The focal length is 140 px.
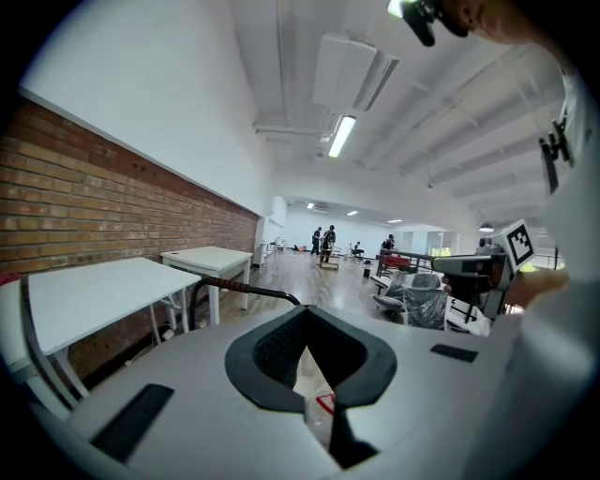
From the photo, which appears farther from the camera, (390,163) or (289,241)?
(289,241)

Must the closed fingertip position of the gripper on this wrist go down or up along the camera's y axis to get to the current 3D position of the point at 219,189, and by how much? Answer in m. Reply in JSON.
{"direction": "up", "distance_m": 0.618}

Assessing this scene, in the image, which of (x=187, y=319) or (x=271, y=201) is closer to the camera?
(x=187, y=319)

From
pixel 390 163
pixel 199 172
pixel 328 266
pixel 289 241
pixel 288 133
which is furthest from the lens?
pixel 289 241

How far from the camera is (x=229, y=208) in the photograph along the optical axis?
2027 mm

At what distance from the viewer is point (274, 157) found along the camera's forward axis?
353.5cm

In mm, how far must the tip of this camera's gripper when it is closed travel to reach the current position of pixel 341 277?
4085

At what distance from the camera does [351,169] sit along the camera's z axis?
370.3cm

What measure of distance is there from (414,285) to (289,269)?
322.4 cm

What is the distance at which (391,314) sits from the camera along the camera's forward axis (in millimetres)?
1836

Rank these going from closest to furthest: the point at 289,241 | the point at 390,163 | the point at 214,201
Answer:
the point at 214,201 → the point at 390,163 → the point at 289,241

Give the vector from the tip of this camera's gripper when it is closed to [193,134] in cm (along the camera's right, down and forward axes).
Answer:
(-90.4, -91.0, 72.4)

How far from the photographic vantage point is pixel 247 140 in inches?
72.86

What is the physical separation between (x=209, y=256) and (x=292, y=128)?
2.230 metres

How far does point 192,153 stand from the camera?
0.902 meters

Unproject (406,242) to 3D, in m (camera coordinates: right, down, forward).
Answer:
(3.809, 0.144, 4.527)

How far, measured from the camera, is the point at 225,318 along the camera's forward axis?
53.86 inches

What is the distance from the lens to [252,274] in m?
3.083

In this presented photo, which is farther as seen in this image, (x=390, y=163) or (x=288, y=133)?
(x=390, y=163)

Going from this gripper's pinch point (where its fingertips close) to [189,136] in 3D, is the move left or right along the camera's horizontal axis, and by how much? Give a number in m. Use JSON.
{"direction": "left", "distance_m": 0.908}

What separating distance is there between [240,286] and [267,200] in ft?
11.280

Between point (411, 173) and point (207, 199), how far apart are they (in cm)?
501.0

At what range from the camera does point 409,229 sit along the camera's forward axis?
4.412 metres

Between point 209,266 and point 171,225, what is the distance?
1.881 ft

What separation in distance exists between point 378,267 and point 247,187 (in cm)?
411.6

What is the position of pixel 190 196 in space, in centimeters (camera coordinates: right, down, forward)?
(-110.7, -41.8, 116.1)

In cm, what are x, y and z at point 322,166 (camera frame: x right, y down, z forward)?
(54.4, -201.9, 369.4)
